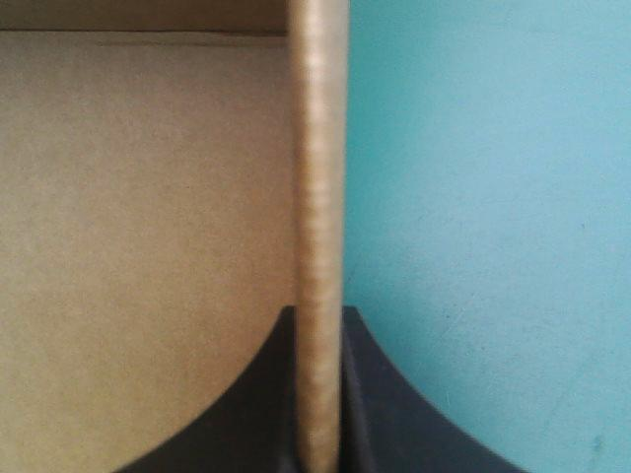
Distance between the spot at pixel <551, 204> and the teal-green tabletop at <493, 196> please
4.1 cm.
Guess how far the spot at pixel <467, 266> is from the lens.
36.7 cm.
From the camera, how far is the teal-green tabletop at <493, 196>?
37.7 cm.
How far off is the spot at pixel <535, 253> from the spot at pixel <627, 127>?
11.6 cm.
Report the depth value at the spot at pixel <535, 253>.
35.8 cm.
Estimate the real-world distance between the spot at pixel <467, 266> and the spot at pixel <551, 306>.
6.2 cm.
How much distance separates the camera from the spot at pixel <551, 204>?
36.4 cm.
